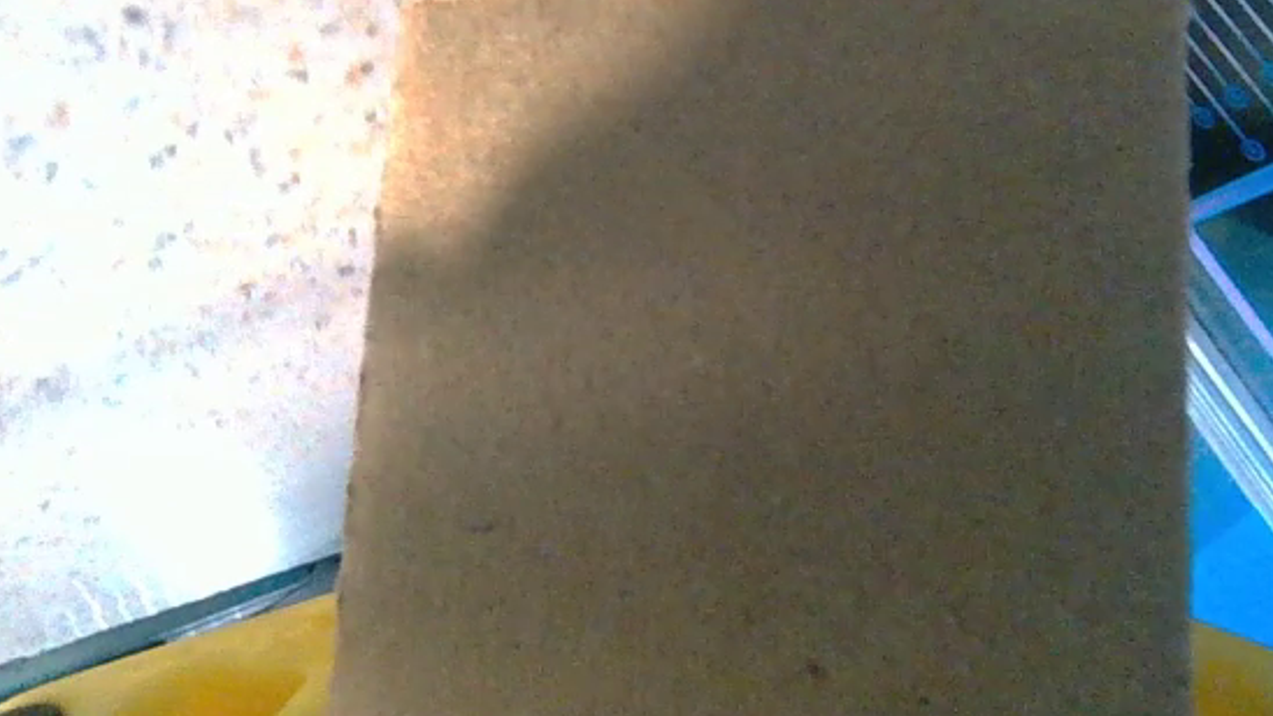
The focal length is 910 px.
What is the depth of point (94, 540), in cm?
23.7
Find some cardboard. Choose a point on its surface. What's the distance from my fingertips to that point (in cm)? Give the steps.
Where the fingertips would meet: at (699, 614), depth ≈ 9.3 cm
Cardboard: at (767, 498), depth ≈ 5.2 cm
Ahead = object depth − fingertip depth = 5.2 − 9.3 = -4.1 cm
Right of the fingertips ≈ 0.3 cm
Down from the fingertips ≈ -2.2 cm
Total distance = √(ahead² + right² + down²) = √((-4.1)² + 0.3² + (-2.2)²) = 4.7 cm
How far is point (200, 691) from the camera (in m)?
0.065
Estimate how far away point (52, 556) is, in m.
0.227
